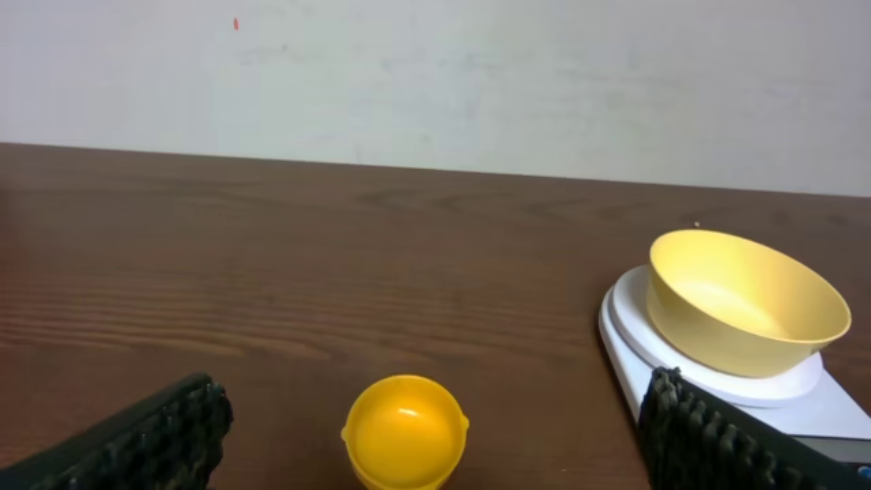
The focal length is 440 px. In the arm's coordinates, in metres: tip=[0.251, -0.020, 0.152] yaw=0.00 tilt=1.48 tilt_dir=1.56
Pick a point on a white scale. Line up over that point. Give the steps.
White scale: at (796, 400)
Where the gripper would land: below the image
Offset right in the image ~ 0.243 m
Offset up in the image ~ 0.125 m
Image right, in the arm's axes = (cos(yaw), sin(yaw)) = (cos(0.00), sin(0.00)) = (1.000, 0.000)
Image up, in the arm's axes = (-sin(yaw), cos(yaw)) = (0.000, 1.000)
Move = offset right * image right + offset up * image up = 0.243 * (1.000, 0.000) + 0.125 * (0.000, 1.000) = (0.243, 0.125) m
Target = tip + move = (0.251, -0.020) + (0.243, 0.125) = (0.494, 0.105) m
Distance to move = sqrt(0.243**2 + 0.125**2) = 0.273 m
Lined up before moving (within 0.02 m)? 0.273 >= 0.02, so no
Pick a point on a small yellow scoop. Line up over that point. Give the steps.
Small yellow scoop: at (403, 433)
Where the gripper would land: below the image
Offset right in the image ~ -0.007 m
Offset up in the image ~ 0.102 m
Image right, in the arm's axes = (cos(yaw), sin(yaw)) = (cos(0.00), sin(0.00)) = (1.000, 0.000)
Image up, in the arm's axes = (-sin(yaw), cos(yaw)) = (0.000, 1.000)
Move = offset right * image right + offset up * image up = -0.007 * (1.000, 0.000) + 0.102 * (0.000, 1.000) = (-0.007, 0.102) m
Target = tip + move = (0.251, -0.020) + (-0.007, 0.102) = (0.244, 0.082) m
Distance to move = sqrt((-0.007)**2 + 0.102**2) = 0.102 m
Lined up before moving (within 0.02 m)? 0.102 >= 0.02, so no
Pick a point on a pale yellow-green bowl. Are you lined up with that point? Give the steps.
Pale yellow-green bowl: at (749, 312)
Where the gripper would land: below the image
Offset right in the image ~ 0.246 m
Offset up in the image ~ 0.193 m
Image right, in the arm's axes = (cos(yaw), sin(yaw)) = (cos(0.00), sin(0.00)) = (1.000, 0.000)
Image up, in the arm's axes = (-sin(yaw), cos(yaw)) = (0.000, 1.000)
Move = offset right * image right + offset up * image up = 0.246 * (1.000, 0.000) + 0.193 * (0.000, 1.000) = (0.246, 0.193) m
Target = tip + move = (0.251, -0.020) + (0.246, 0.193) = (0.497, 0.173) m
Distance to move = sqrt(0.246**2 + 0.193**2) = 0.313 m
Lined up (within 0.02 m)? 0.313 >= 0.02, so no
